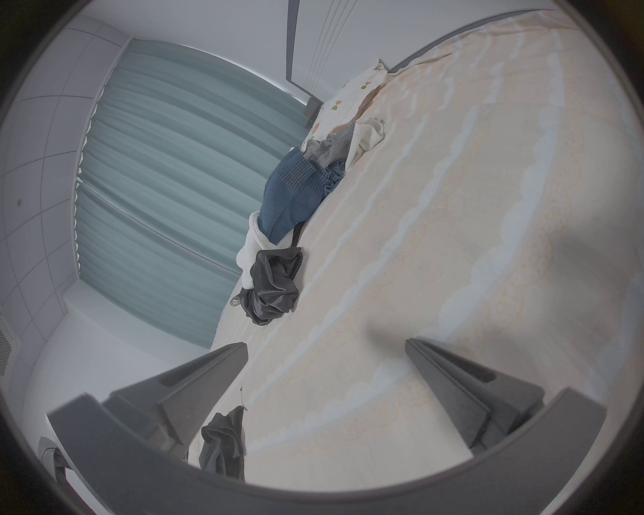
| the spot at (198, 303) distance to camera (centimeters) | 182 |
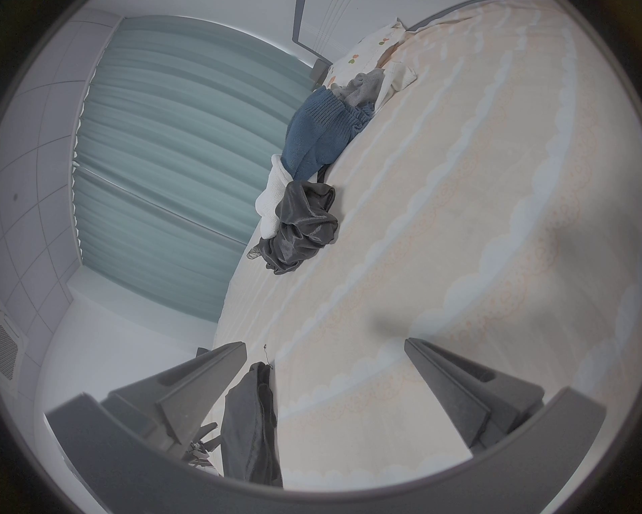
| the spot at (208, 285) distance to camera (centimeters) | 196 |
